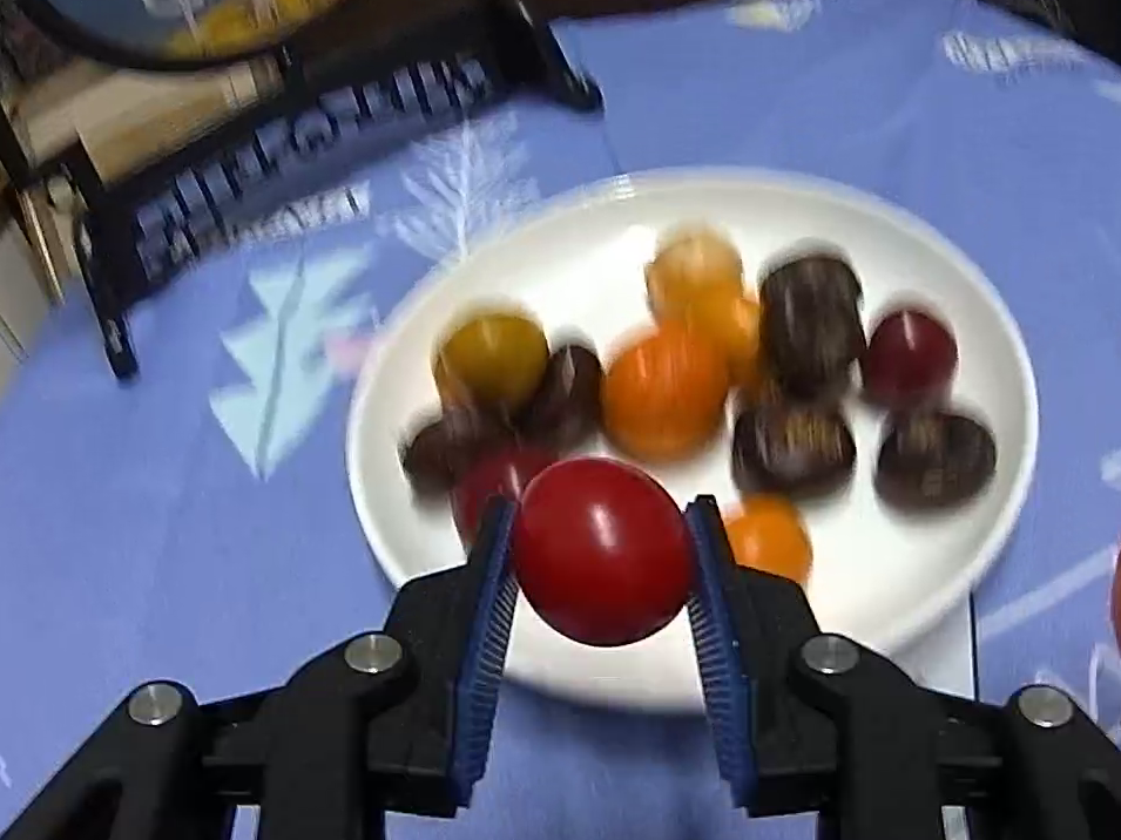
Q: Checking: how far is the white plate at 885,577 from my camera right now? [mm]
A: 208 millimetres
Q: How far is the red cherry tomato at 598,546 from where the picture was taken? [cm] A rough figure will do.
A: 10 centimetres
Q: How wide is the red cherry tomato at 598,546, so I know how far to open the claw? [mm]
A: 27 millimetres
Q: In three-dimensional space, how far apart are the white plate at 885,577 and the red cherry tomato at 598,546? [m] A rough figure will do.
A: 0.15 metres
